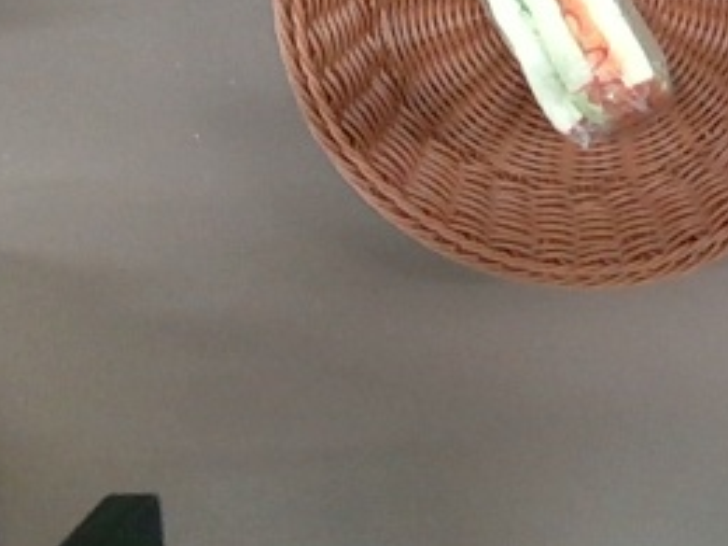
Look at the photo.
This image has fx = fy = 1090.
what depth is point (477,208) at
~556 mm
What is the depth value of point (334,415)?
~653 mm
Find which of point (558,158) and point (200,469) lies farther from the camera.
point (200,469)
